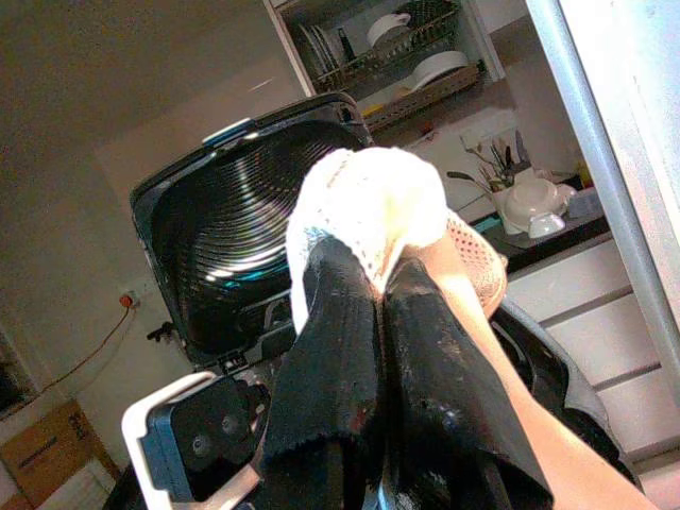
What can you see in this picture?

A black gripper holds or touches a bright white object in a kitchen, with an open black ridged lid behind it, a person's arm or similar pale shape at the right, and a dish rack and white drawers in the background.

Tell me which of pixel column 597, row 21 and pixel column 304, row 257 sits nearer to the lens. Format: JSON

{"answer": "pixel column 304, row 257"}

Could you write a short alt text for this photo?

Black gripper jaws at a bright white item in front of an open black lid in a kitchen.

